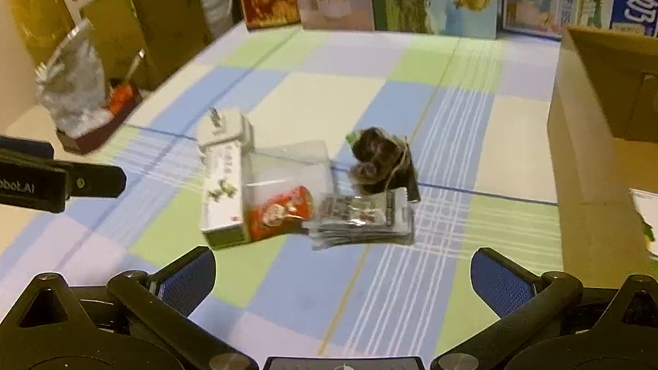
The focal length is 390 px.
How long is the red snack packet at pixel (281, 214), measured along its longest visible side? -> About 0.063 m.
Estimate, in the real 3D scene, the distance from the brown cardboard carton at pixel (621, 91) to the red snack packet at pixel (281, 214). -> About 0.373 m.
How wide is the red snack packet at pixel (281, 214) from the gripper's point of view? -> About 0.034 m.
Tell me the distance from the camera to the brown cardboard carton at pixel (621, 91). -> About 0.340 m.
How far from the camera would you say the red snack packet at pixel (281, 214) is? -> About 0.341 m.
